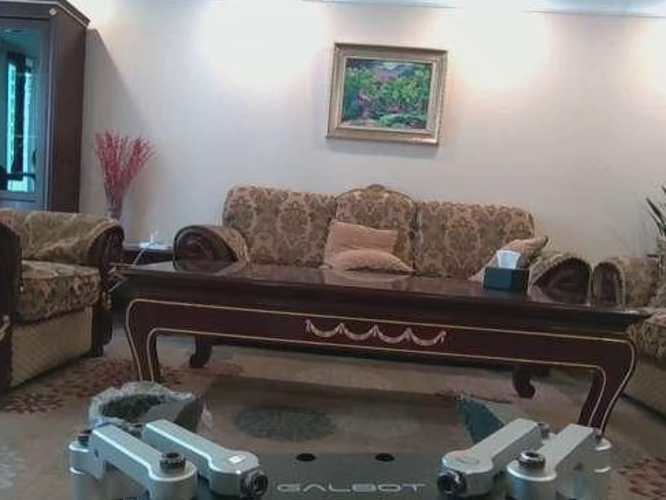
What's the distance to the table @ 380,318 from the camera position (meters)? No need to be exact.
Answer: 1.8 m.
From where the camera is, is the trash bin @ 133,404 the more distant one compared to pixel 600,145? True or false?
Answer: False.
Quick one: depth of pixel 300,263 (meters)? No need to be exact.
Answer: 3.5 m.
